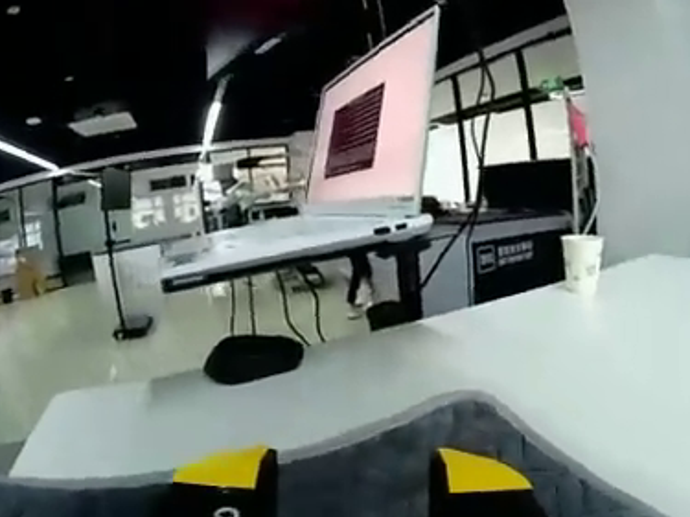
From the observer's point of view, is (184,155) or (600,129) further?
(184,155)

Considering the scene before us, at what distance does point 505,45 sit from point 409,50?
3.908 metres

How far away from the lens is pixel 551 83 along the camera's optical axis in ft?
9.818

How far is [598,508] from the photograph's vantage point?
0.131 metres

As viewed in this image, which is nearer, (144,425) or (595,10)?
(144,425)

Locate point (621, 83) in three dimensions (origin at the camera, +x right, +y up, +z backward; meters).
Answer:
(1.758, 1.146, -1.839)

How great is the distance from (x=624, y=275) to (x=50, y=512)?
85.0cm

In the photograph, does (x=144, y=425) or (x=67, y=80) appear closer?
(x=144, y=425)

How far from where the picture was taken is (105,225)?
2875 millimetres

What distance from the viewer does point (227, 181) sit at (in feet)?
20.264

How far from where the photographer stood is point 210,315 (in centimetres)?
352.9

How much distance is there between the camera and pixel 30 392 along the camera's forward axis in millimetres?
1859

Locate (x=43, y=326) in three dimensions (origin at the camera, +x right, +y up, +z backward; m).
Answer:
(-3.542, -0.750, -3.495)

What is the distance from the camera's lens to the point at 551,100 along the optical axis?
120.91 inches

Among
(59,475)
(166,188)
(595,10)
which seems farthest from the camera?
(166,188)

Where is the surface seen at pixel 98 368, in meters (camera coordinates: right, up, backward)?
(-1.775, -0.773, -2.304)

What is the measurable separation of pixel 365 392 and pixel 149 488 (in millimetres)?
191

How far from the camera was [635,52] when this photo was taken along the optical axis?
1.672m

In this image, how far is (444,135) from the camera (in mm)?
4568

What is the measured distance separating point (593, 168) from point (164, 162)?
20.303 ft

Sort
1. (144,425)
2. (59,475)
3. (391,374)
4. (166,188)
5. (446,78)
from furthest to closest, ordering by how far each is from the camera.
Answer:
(166,188) > (446,78) > (391,374) > (144,425) > (59,475)

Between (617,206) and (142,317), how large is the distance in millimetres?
3961

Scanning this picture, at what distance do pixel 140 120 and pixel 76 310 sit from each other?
9.158ft
